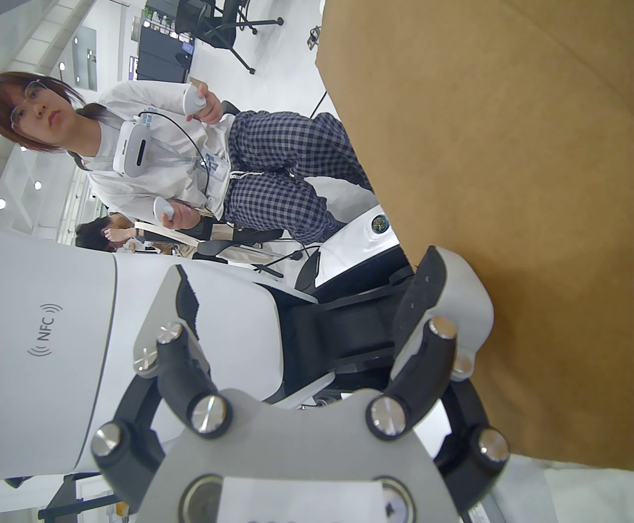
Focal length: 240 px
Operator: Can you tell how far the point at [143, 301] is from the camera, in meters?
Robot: It's roughly 0.214 meters from the lens.
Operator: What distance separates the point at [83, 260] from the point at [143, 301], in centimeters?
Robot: About 6.6 centimeters apart.
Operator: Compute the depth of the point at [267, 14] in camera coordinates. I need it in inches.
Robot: Around 81.1 inches.
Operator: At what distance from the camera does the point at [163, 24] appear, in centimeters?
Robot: The point at [163, 24] sits about 325.8 centimeters away.
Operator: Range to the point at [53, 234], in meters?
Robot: The point at [53, 234] sits about 3.266 meters away.
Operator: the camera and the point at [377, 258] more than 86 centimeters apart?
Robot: no
